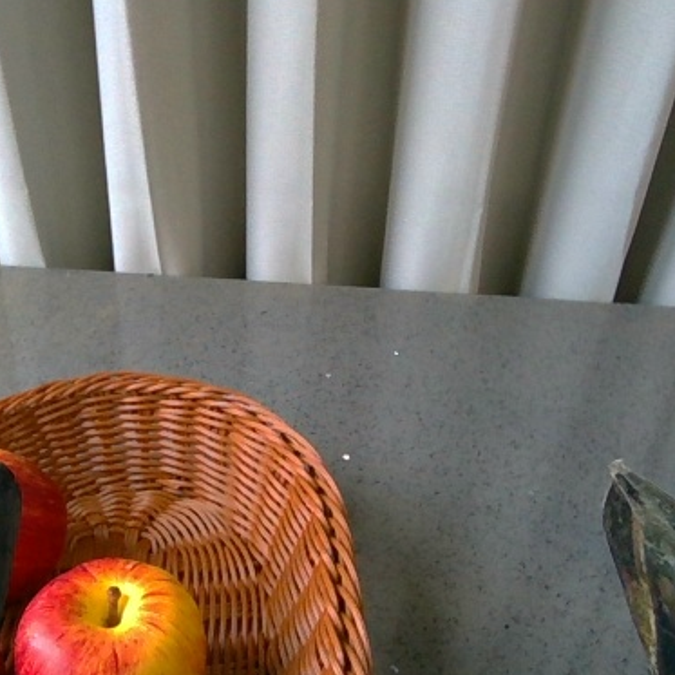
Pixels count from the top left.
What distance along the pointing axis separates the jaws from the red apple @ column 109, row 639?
Roughly 3.7 inches.

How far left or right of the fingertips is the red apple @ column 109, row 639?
2.2 inches left, more or less.

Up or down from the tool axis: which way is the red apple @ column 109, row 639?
Move down.

